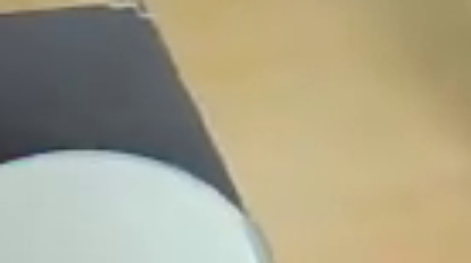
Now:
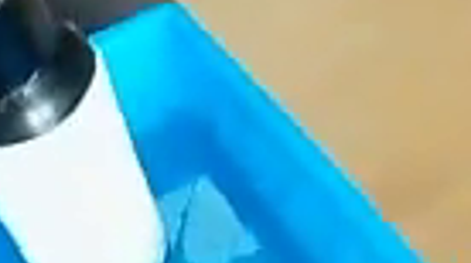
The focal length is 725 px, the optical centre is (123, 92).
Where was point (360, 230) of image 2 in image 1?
out of view
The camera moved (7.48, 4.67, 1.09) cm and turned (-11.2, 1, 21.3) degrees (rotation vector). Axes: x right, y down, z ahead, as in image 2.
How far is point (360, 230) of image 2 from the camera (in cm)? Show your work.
Same point in image 1: out of view, so can't triangulate
Estimated depth ≈ 26.0 cm
